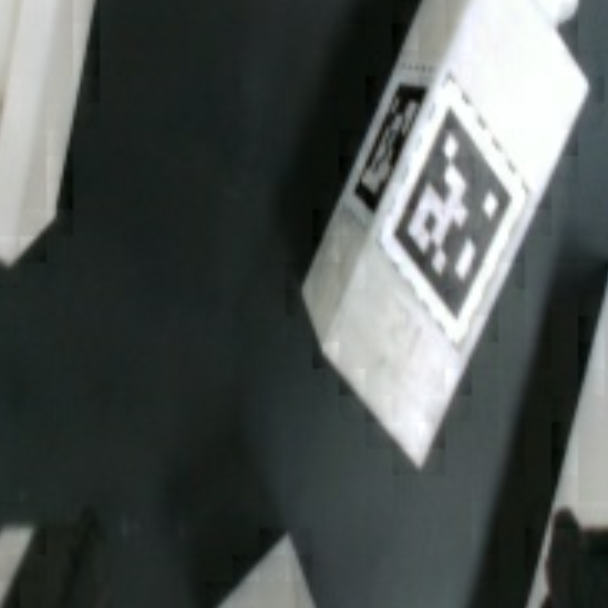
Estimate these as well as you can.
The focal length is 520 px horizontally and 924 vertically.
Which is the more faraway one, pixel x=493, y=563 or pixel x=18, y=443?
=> Pixel x=493, y=563
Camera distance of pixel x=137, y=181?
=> About 13.5 cm
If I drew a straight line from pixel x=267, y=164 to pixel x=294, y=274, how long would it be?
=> About 1.9 cm
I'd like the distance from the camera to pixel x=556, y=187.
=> About 15.5 cm
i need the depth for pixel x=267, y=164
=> About 14.0 cm
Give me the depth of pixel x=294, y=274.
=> About 14.6 cm
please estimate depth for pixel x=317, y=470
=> About 15.5 cm
